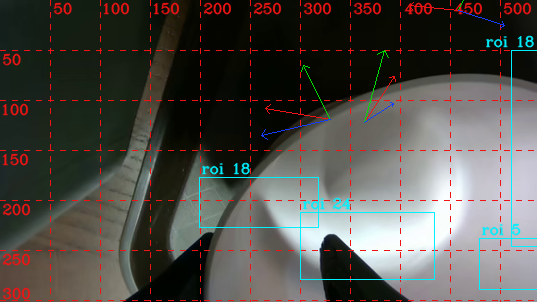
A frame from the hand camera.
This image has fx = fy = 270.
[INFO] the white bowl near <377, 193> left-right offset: 4.3 centimetres to the right
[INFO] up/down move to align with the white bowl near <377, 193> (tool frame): 1.0 centimetres up
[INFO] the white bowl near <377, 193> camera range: 10.8 centimetres
